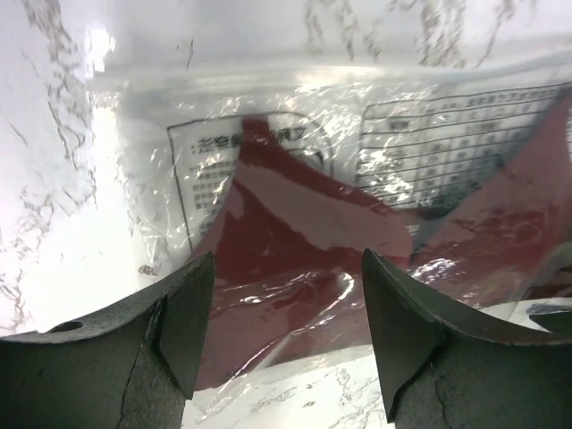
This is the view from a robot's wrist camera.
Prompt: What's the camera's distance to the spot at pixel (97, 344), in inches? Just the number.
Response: 2.4

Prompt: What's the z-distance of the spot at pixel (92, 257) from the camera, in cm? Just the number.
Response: 16.8

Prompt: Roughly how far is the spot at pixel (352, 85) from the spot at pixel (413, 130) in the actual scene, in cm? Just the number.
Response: 4.4

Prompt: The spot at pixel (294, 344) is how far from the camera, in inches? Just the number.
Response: 8.6

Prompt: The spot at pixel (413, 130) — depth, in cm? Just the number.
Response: 18.1

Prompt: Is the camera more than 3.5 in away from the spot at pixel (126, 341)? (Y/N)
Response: N

